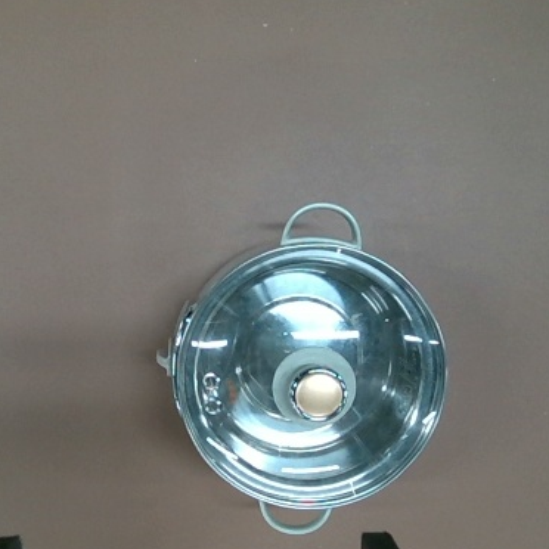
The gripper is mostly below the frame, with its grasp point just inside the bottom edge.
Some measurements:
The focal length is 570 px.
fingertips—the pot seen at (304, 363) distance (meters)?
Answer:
0.327
